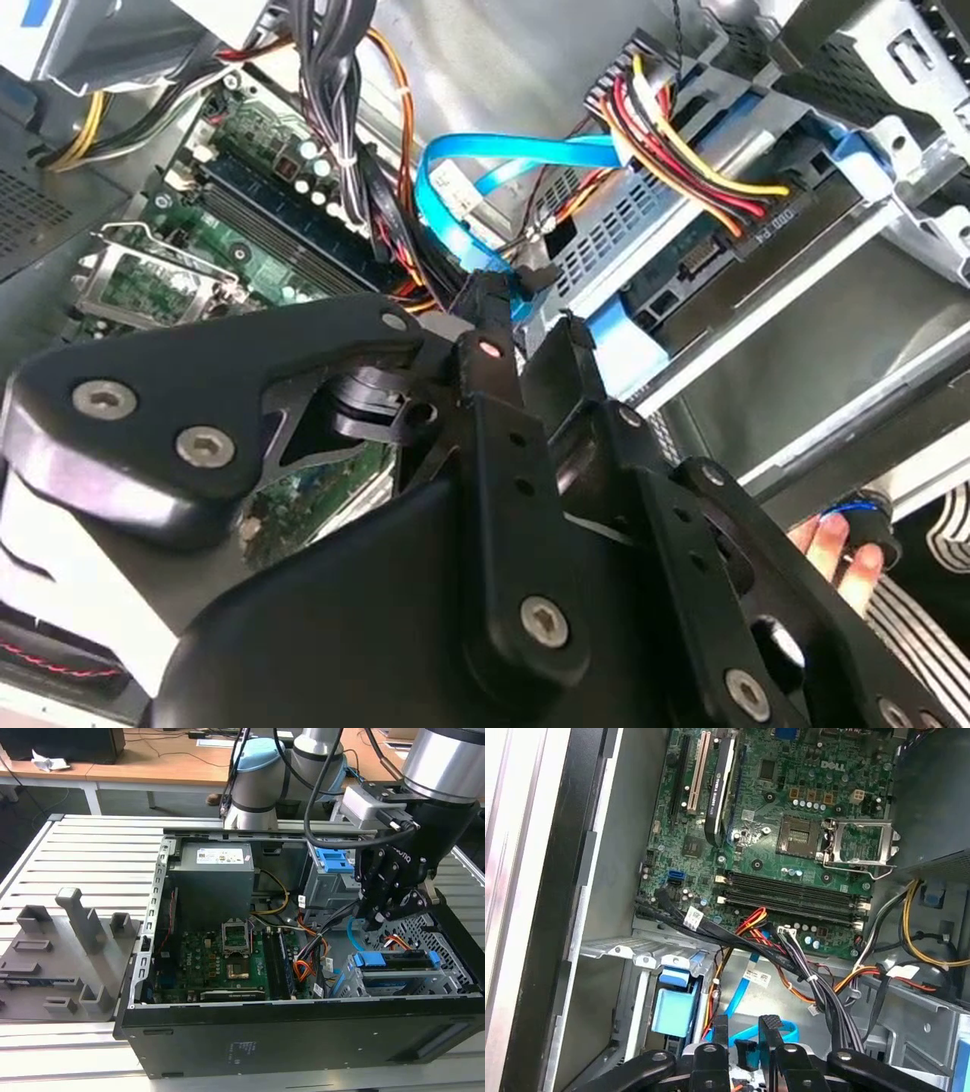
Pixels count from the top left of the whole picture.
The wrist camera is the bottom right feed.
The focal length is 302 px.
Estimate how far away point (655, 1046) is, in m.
0.187
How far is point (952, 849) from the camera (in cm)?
21.8
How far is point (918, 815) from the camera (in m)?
0.272
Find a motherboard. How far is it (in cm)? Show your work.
Location: (788, 826)
Edges: (657, 799), (895, 850)
Size in pixels = √((895 - 657)² + (850 - 799)²) = 243 px
Physical size ≈ 25.3 cm
Depth = focal length × physical size / size in pixels = 302 × 25.3 / 243 = 31.4 cm
